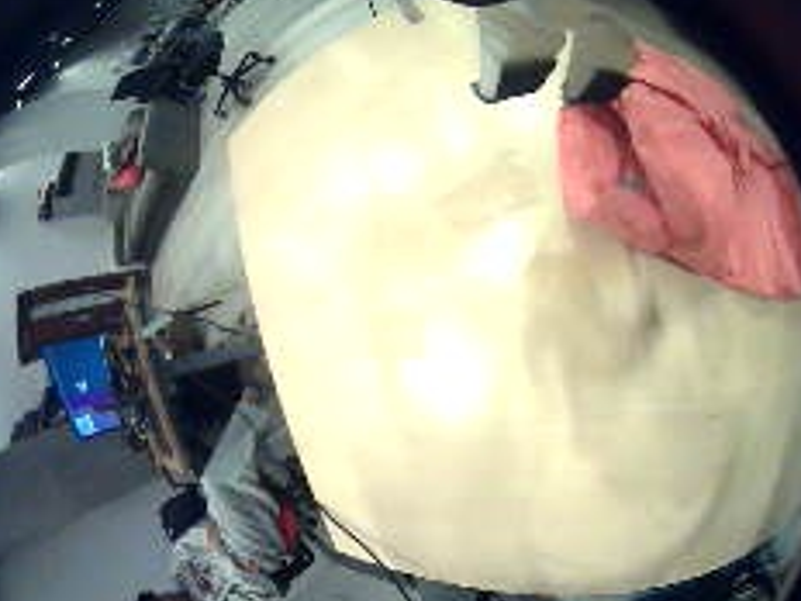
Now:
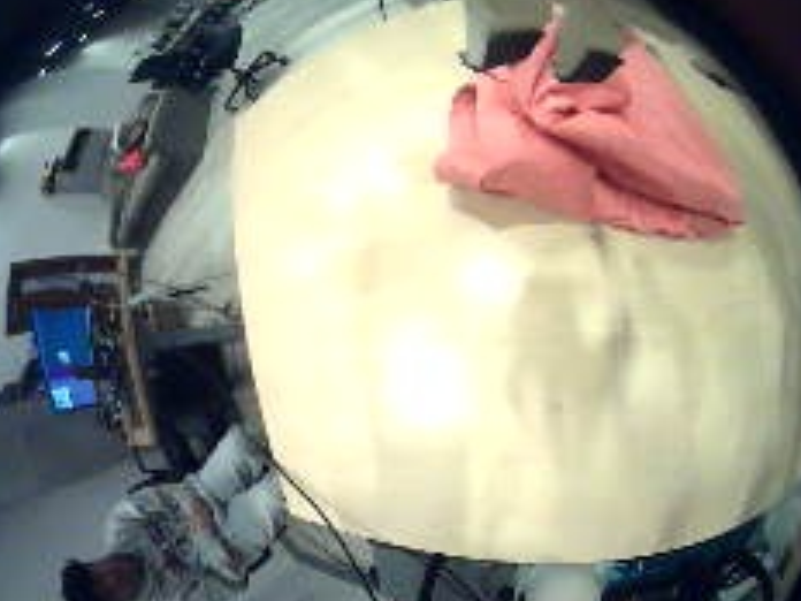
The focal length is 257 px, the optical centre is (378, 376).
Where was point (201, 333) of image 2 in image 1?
[220, 355]
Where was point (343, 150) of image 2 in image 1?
[366, 185]
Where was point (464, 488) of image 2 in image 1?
[512, 543]
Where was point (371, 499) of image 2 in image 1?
[420, 547]
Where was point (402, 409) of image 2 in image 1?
[453, 477]
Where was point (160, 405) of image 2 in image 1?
[185, 429]
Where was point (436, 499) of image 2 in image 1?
[485, 550]
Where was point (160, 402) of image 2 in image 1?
[185, 426]
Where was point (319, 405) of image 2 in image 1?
[364, 465]
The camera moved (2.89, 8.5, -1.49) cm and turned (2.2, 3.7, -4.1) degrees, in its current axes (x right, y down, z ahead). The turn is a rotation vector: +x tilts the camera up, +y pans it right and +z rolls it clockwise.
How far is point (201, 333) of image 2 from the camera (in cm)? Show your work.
Match in image 1: (220, 355)
Lens distortion: too large to triangulate
Depth ≈ 96.0 cm
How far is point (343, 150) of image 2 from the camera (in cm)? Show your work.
Match in image 1: (366, 185)
Lens distortion: too large to triangulate
Depth ≈ 24.0 cm
